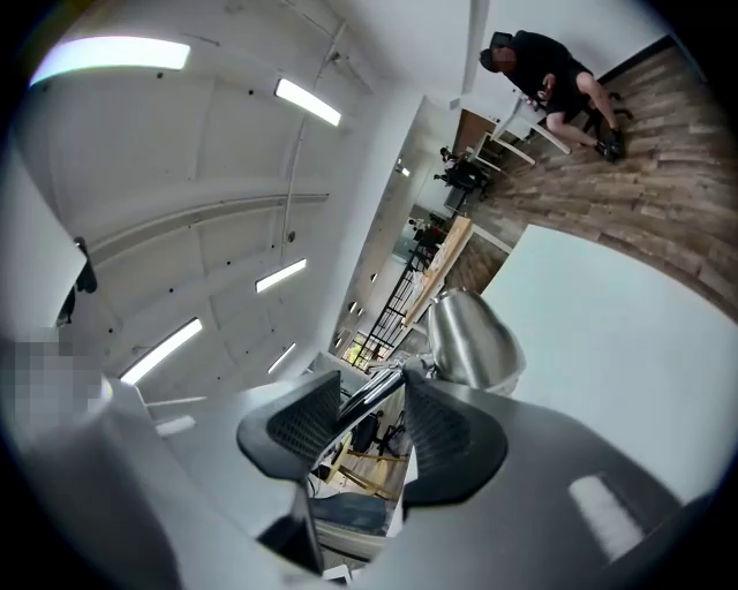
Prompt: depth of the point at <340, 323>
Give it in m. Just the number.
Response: 5.26

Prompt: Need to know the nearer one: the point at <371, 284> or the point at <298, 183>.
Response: point at <298, 183>

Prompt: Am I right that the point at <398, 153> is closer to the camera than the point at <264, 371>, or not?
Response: yep

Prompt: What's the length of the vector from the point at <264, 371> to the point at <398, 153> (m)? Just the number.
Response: 7.30

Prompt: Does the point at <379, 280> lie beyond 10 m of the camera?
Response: nope

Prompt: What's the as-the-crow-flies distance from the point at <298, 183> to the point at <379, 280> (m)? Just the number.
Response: 3.25

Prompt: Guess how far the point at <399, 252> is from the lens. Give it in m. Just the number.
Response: 5.02

